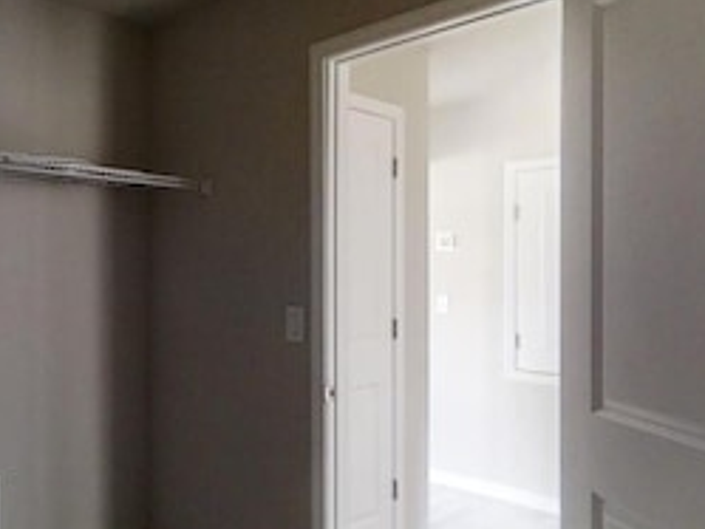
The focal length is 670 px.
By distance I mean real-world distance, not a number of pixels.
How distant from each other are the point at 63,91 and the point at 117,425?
142 centimetres

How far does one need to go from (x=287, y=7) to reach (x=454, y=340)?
277 centimetres

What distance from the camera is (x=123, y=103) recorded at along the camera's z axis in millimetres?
2736

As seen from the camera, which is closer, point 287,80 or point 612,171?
point 612,171

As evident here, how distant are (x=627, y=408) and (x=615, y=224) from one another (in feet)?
1.23

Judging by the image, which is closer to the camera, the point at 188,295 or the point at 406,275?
the point at 188,295

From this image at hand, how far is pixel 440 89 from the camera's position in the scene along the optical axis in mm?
4179

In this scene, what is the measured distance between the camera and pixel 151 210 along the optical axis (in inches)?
111

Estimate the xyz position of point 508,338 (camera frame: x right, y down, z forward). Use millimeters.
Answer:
(833, 444, 4462)

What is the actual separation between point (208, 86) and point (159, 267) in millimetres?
785

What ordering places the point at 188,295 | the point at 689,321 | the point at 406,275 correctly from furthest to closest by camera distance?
the point at 406,275 > the point at 188,295 > the point at 689,321

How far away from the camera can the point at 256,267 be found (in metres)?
2.48

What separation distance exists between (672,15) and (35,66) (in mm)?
2014

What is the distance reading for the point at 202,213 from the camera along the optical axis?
264cm

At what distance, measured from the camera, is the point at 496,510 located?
4239 millimetres

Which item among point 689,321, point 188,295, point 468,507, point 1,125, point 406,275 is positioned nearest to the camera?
point 689,321

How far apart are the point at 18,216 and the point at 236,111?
0.93 m

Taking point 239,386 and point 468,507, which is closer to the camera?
point 239,386

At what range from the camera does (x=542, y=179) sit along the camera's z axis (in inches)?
171

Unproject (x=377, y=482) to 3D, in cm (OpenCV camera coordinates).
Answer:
(7, 100, 322)

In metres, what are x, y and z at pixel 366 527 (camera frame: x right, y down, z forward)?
(0.02, 1.18, 3.14)

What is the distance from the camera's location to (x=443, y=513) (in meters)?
4.09

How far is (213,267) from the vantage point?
8.55 ft
